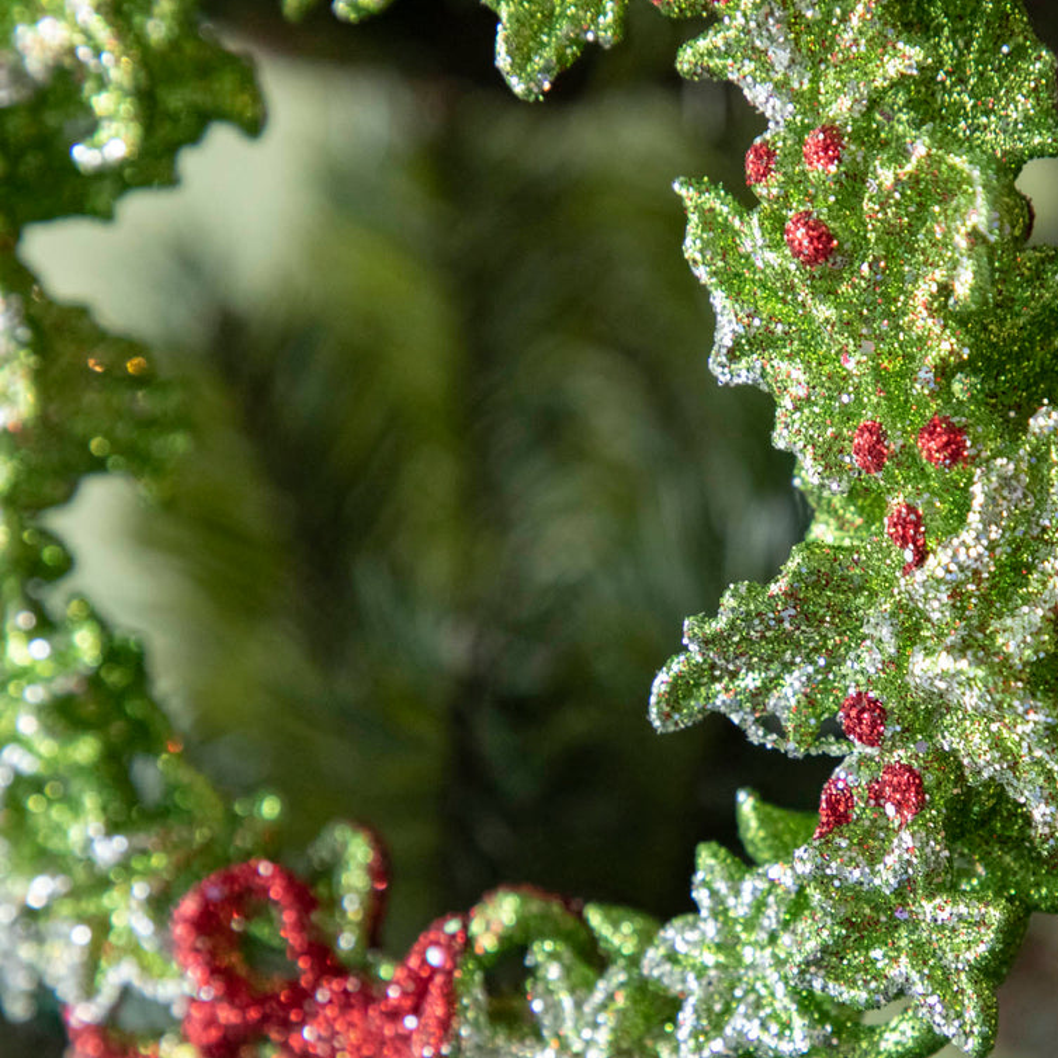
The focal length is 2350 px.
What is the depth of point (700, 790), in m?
0.178
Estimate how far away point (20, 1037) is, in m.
0.175
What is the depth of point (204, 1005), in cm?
13.8
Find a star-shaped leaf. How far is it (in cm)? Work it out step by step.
Pixel: (738, 968)
Opposite edges: (720, 845), (750, 1053)
Size in the image = √((750 − 720)² + (1053 − 845)²) = 210 px
Actual size ≈ 1.1 cm
Distance = focal length × actual size ÷ size in the image = 2350 × 1.1 ÷ 210 = 12.3 cm
